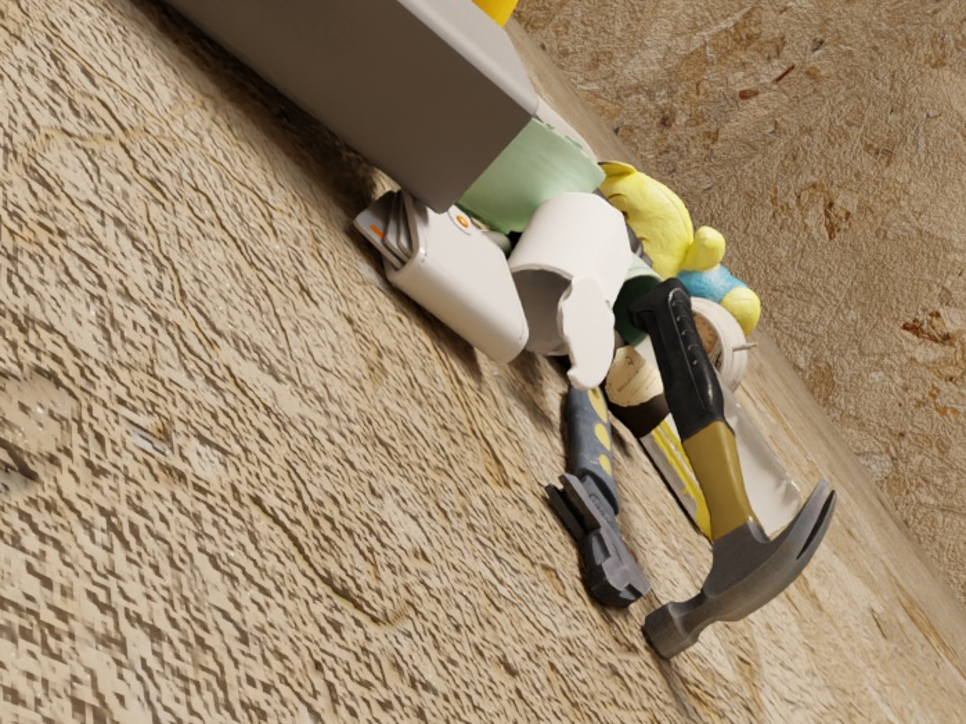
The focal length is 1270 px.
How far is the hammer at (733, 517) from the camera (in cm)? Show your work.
Edges: (673, 278), (685, 649)
Physical size across the line of sight ~ 23.0 cm
Size in pixels = sqrt((685 - 673)**2 + (649 - 278)**2) = 371 px
Distance from the camera = focal length * physical size / size in pixels = 1270 * 23.0 / 371 = 78.7 cm
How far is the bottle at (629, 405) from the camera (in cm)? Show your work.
Edges: (558, 367), (655, 277)
Physical size across the line of sight ~ 9.5 cm
Size in pixels = sqrt((655 - 558)**2 + (367 - 277)**2) = 132 px
Distance from the camera = focal length * physical size / size in pixels = 1270 * 9.5 / 132 = 91.4 cm
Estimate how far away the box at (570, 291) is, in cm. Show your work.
Edges: (607, 201), (569, 382)
Physical size across the line of sight ~ 12.1 cm
Size in pixels = sqrt((607 - 569)**2 + (382 - 201)**2) = 185 px
Distance from the camera = focal length * physical size / size in pixels = 1270 * 12.1 / 185 = 83.1 cm
